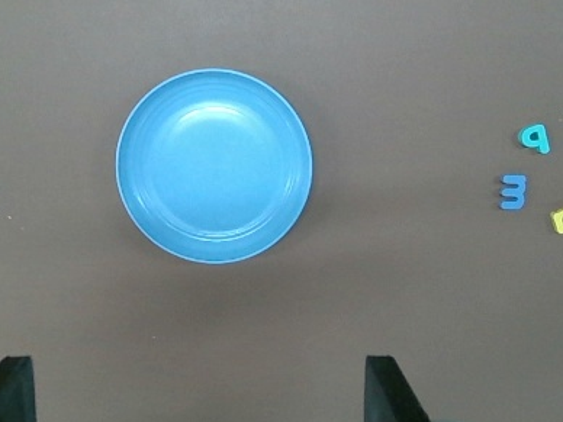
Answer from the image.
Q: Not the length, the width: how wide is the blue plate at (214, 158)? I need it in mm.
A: 194 mm
